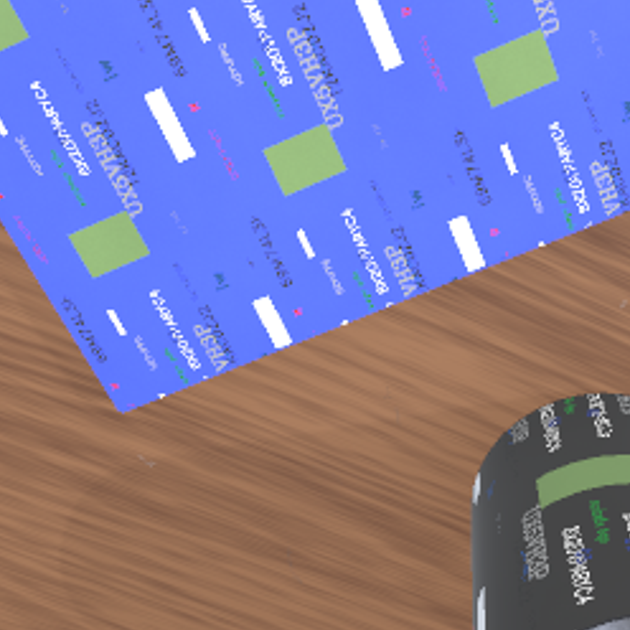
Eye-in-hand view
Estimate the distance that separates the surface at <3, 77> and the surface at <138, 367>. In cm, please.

7.6 cm

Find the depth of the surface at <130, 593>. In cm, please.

30.0 cm

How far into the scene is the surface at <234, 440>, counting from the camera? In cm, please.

27.8 cm

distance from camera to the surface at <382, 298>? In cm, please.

24.4 cm

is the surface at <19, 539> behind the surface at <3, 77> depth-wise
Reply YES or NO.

YES

